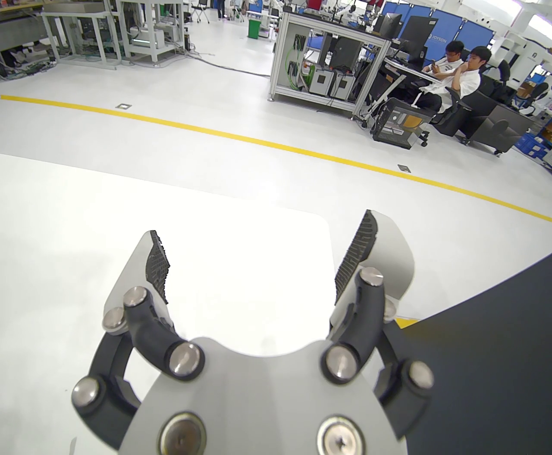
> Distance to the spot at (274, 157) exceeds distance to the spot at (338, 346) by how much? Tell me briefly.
Around 173 cm, I think.
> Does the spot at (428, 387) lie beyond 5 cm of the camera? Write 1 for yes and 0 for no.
1
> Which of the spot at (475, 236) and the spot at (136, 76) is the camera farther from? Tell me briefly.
The spot at (136, 76) sits farther back.
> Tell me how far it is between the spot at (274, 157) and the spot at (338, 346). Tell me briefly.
The distance is about 183 cm.
